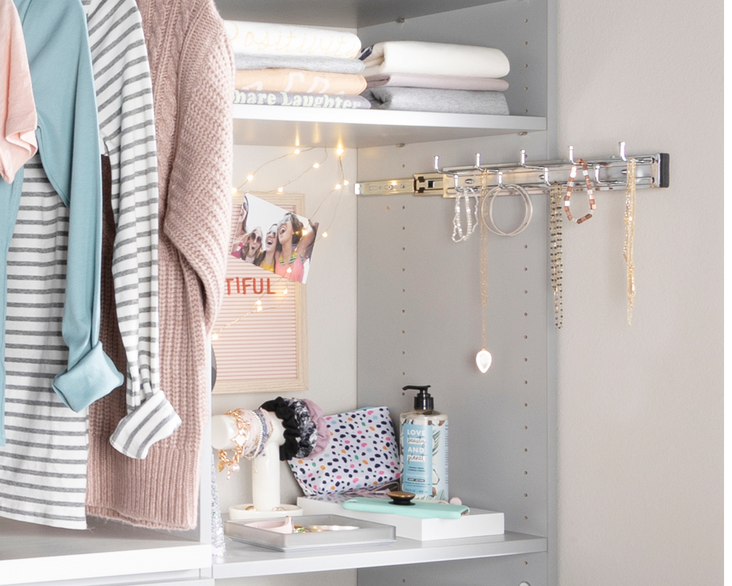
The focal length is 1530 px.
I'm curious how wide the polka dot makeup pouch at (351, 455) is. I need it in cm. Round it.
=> It measures about 17 centimetres.
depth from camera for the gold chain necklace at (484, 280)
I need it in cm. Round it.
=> Maybe 224 centimetres.
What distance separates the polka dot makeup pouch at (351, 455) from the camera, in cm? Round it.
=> Roughly 234 centimetres.
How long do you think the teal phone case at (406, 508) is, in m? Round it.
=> I'd put the teal phone case at (406, 508) at 0.18 metres.
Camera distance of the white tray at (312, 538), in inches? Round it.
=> Estimated at 81 inches.
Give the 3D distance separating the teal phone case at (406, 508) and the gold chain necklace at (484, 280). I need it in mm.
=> My estimate is 350 millimetres.
